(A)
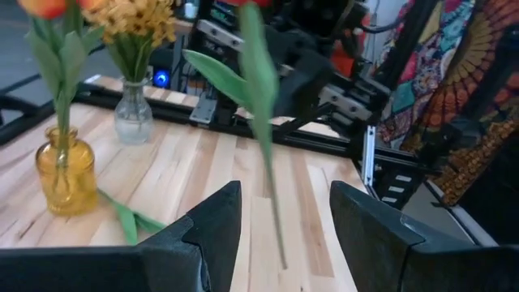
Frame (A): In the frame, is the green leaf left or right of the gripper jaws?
left
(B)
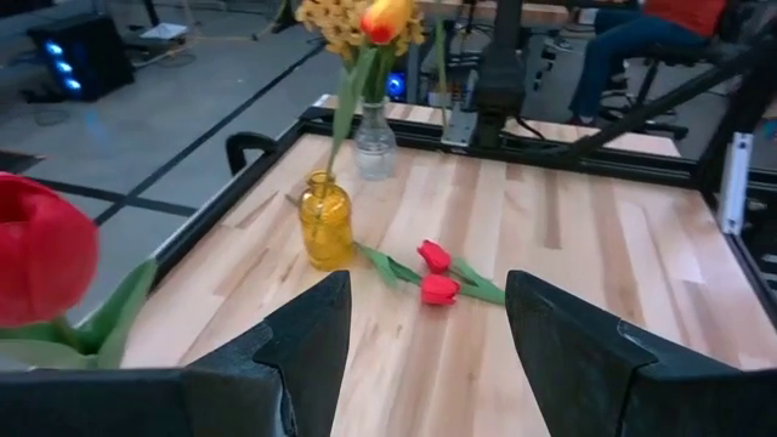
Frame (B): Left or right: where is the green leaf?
left
